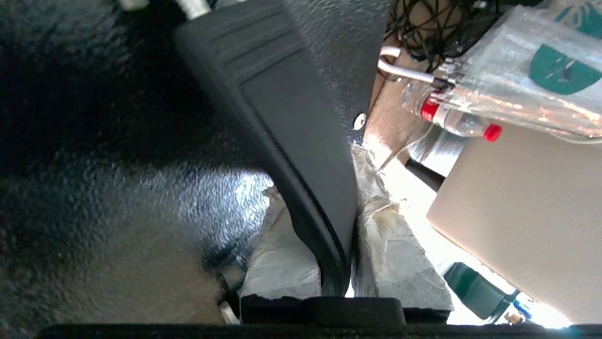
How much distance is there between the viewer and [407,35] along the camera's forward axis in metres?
0.609

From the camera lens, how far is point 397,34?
604 mm
